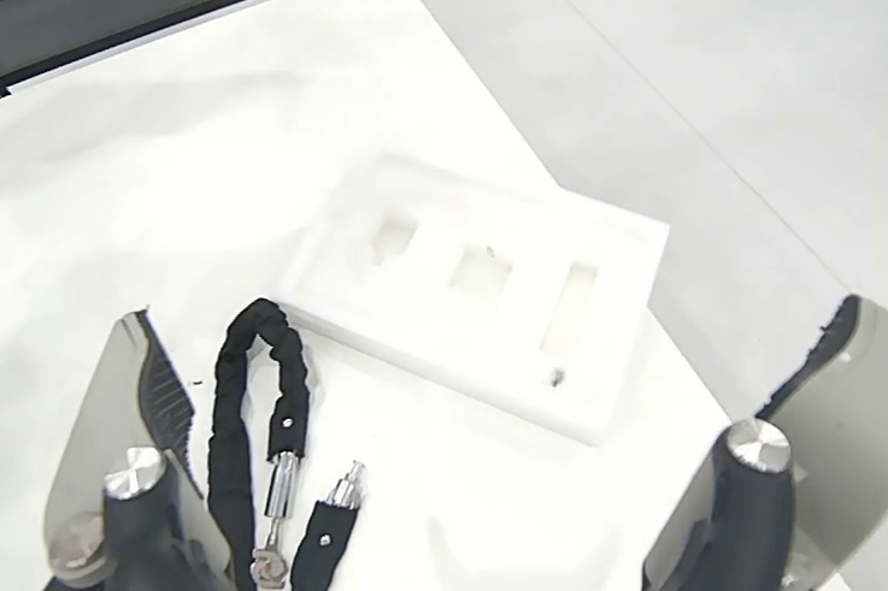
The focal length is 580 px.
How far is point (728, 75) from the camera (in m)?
1.48
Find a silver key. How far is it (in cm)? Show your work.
Pixel: (271, 569)
Edge pixels: (268, 587), (280, 453)
Size in the image = √((280 - 268)² + (587 - 453)²) = 135 px
True size ≈ 9.7 cm
Distance = focal length × true size / size in the image = 580 × 9.7 / 135 = 41.7 cm
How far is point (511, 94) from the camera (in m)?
1.49
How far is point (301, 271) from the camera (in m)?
0.52
